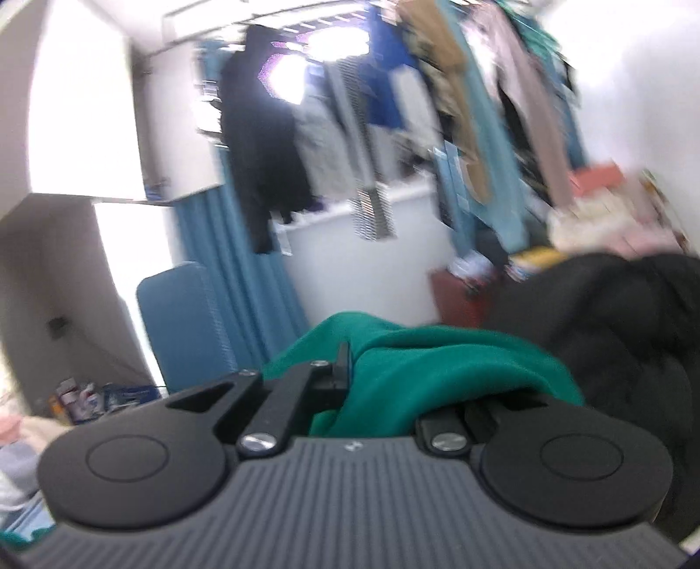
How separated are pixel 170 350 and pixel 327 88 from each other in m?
1.364

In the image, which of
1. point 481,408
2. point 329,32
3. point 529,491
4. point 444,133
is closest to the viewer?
point 529,491

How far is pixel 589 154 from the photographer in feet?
4.943

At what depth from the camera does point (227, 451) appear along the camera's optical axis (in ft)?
0.177

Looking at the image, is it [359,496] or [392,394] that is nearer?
[359,496]

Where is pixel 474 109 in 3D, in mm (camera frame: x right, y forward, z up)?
(470, 1105, 647)

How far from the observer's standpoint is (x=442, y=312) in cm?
208.0

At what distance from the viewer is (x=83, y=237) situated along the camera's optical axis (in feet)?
3.432

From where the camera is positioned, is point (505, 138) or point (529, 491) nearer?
point (529, 491)

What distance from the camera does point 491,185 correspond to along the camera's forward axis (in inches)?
46.77

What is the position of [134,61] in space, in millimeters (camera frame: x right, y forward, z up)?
(-1442, 1403, 1376)

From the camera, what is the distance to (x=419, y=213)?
2132mm

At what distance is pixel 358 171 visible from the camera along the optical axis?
142.7 centimetres

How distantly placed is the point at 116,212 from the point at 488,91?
172.0 centimetres

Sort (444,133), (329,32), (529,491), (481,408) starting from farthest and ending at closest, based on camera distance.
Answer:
(329,32), (444,133), (481,408), (529,491)

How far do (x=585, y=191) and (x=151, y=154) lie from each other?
2.397m

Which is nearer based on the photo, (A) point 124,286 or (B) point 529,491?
(B) point 529,491

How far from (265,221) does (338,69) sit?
2.806ft

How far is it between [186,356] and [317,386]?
132.5 cm

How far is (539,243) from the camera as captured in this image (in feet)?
4.512

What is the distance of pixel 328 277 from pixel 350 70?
1.275 m

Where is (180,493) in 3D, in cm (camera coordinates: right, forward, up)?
(-2.9, 3.8, -3.6)

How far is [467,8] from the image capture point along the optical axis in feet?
3.685
